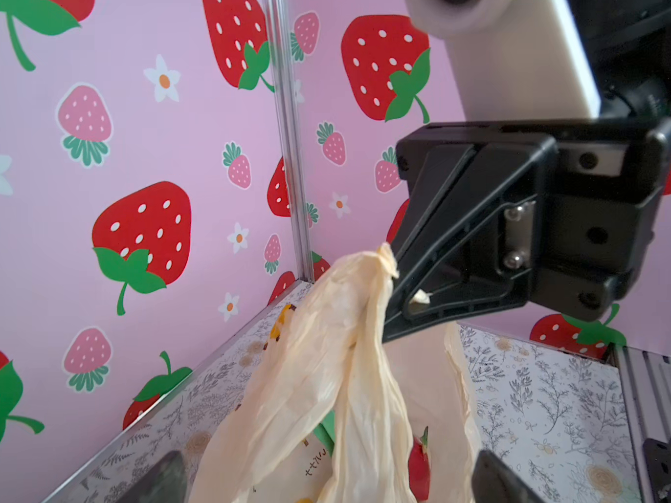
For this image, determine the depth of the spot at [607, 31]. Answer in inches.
5.9

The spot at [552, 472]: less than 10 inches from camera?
no

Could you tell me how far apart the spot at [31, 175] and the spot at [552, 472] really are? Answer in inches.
31.2

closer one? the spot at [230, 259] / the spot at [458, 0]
spot at [458, 0]

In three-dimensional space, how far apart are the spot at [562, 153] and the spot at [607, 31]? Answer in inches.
2.6

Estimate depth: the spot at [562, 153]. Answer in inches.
5.0

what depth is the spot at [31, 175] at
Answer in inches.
16.5

